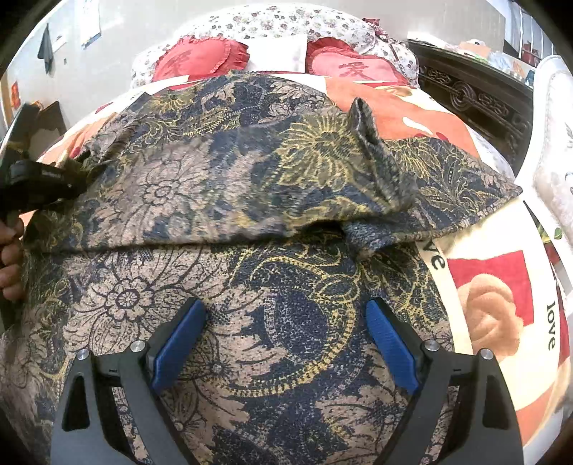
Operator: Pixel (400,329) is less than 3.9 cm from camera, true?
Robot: no
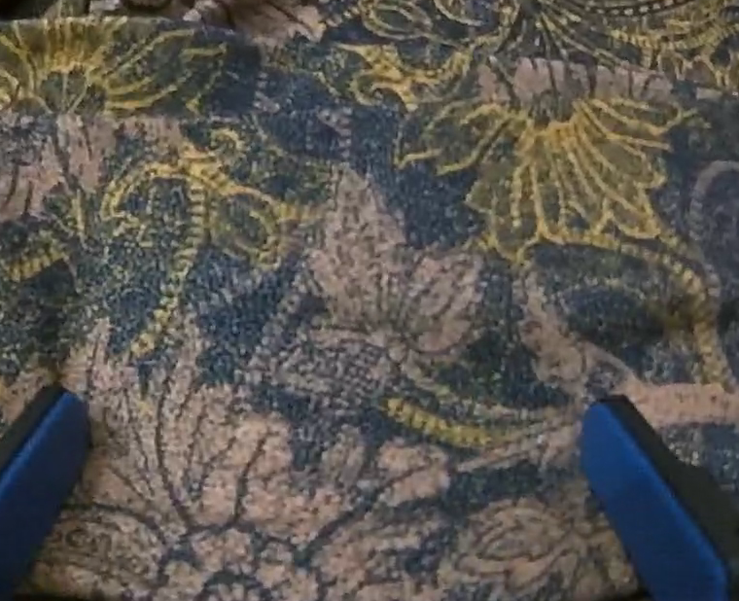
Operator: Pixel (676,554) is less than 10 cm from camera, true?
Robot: yes
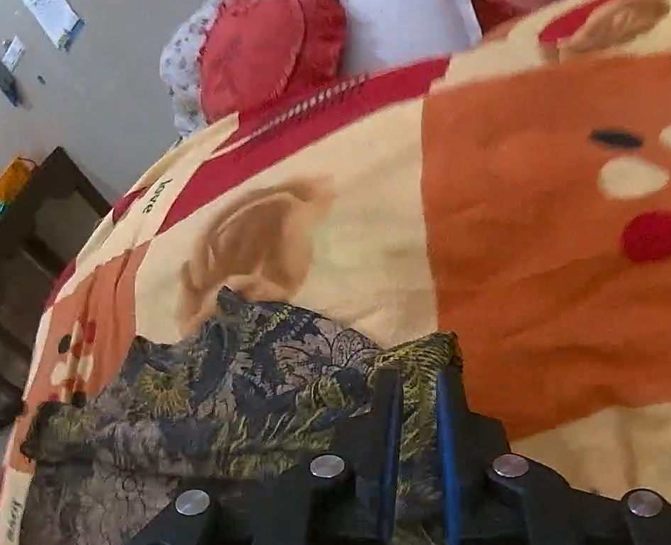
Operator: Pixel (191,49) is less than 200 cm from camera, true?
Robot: yes
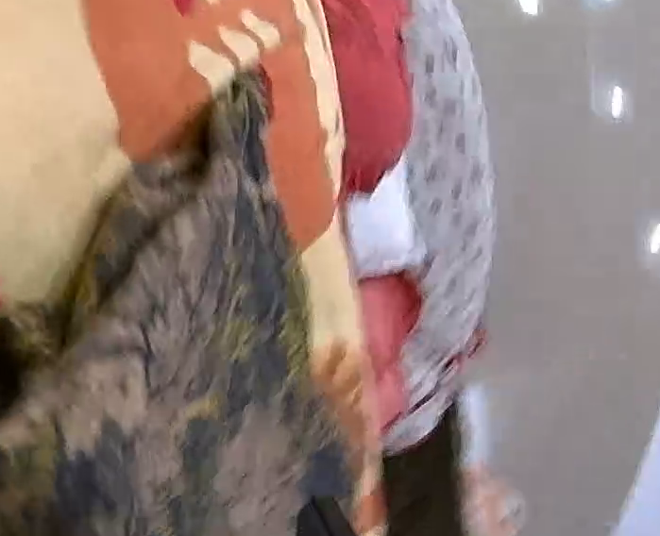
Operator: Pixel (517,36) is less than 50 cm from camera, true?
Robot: no
